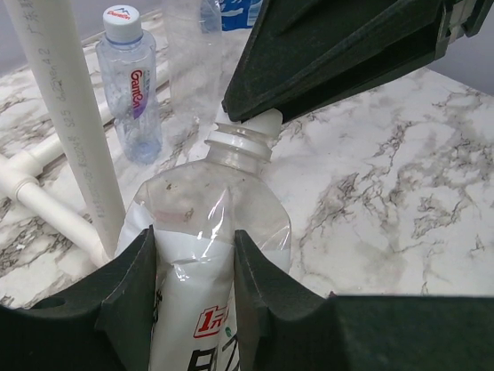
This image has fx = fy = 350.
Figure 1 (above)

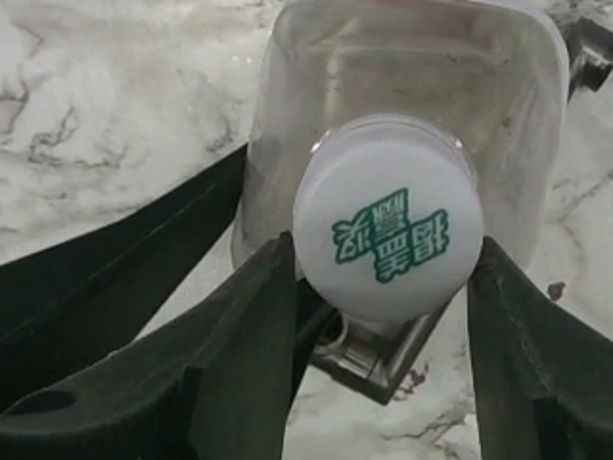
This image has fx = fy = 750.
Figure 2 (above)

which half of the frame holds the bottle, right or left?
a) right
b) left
a)
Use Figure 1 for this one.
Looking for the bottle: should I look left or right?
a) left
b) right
a)
